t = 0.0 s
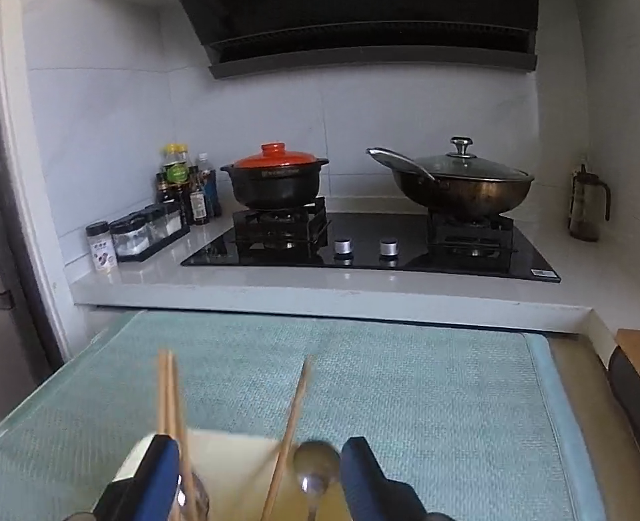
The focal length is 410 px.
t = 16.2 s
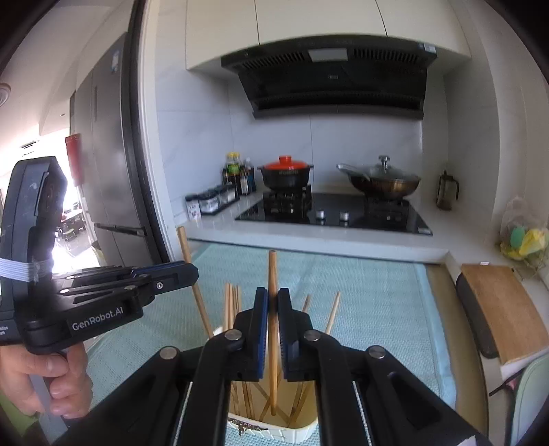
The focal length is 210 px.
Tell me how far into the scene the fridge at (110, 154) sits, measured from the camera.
Somewhere near 76.5 cm.
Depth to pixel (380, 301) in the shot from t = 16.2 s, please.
About 44.1 cm.
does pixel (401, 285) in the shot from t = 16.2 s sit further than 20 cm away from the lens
Yes.
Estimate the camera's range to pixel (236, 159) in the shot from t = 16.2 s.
About 114.3 cm.
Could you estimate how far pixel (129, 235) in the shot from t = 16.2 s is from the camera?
Estimated at 95.0 cm.
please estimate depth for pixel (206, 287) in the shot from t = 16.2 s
Pixel (206, 287) in the shot from t = 16.2 s sits about 55.8 cm away.
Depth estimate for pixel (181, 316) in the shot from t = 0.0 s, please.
I'd say 72.6 cm.
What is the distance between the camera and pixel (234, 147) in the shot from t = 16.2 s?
The camera is 119.8 cm from pixel (234, 147) in the shot from t = 16.2 s.
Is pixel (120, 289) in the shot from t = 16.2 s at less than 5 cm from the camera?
No.
